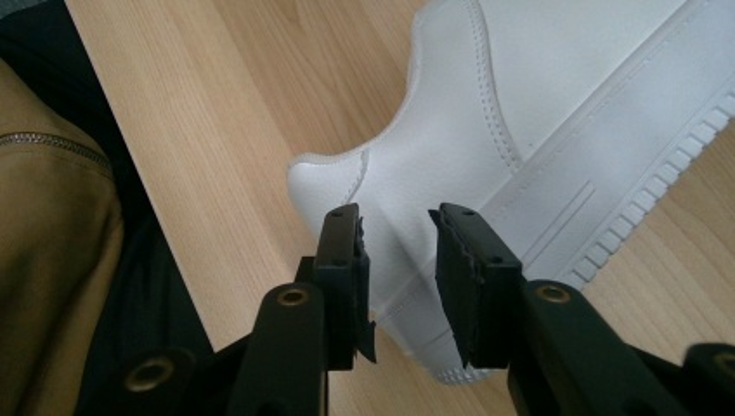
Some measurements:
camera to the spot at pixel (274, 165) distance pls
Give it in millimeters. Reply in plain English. Judging by eye, the spot at pixel (274, 165) is 207 mm from the camera.
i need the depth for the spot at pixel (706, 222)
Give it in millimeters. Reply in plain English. The spot at pixel (706, 222) lies at roughly 186 mm from the camera.
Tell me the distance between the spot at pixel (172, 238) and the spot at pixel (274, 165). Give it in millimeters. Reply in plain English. Taking depth into account, the spot at pixel (172, 238) and the spot at pixel (274, 165) are 67 mm apart.
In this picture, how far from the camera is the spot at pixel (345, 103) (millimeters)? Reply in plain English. The spot at pixel (345, 103) sits 211 mm from the camera.
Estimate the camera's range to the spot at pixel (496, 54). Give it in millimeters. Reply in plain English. The spot at pixel (496, 54) sits 119 mm from the camera.
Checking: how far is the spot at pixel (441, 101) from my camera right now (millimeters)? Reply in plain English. The camera sees the spot at pixel (441, 101) at a depth of 120 mm.
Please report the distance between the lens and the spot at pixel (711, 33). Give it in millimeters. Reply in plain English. Relative to the camera, the spot at pixel (711, 33) sits at a depth of 106 mm.
